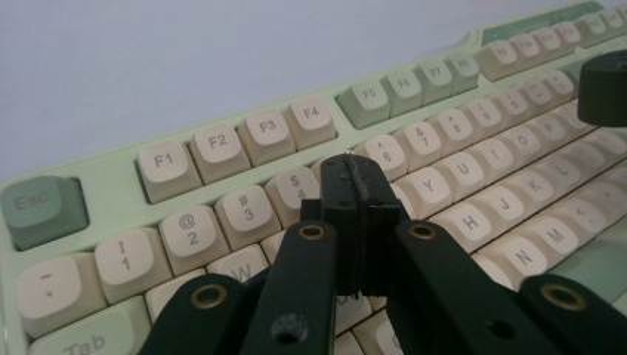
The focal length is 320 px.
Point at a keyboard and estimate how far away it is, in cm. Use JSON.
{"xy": [169, 210], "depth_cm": 10.8}
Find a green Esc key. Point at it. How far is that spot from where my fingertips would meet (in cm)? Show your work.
Where the fingertips would meet: at (342, 183), depth ≈ 11.2 cm
Green Esc key: at (45, 212), depth ≈ 9.3 cm
Ahead = object depth - fingertip depth = 9.3 - 11.2 = -1.9 cm
Right of the fingertips ≈ -8.9 cm
Down from the fingertips ≈ 0.8 cm
Total distance = √(ahead² + right² + down²) = √((-1.9)² + (-8.9)² + 0.8²) = 9.1 cm
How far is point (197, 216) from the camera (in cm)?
10.1
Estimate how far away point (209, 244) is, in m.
0.098
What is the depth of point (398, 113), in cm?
14.6
